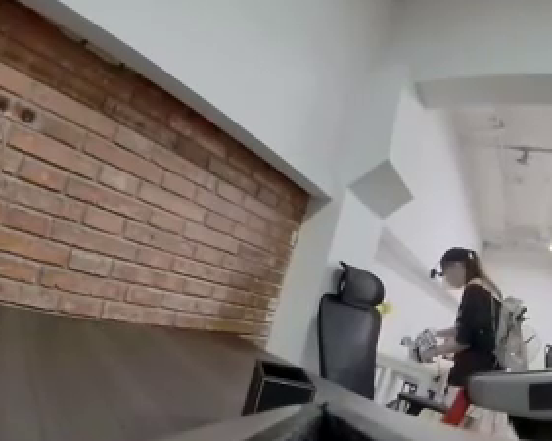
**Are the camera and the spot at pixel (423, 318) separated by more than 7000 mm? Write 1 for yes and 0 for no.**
0

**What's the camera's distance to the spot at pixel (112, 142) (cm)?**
roughly 75.9 cm

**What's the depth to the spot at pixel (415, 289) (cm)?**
roughly 269.4 cm

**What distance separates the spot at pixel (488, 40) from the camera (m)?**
roughly 1.128 m

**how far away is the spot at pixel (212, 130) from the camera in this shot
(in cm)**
roughly 97.9 cm

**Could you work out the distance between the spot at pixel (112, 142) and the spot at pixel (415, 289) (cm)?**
roughly 281.7 cm

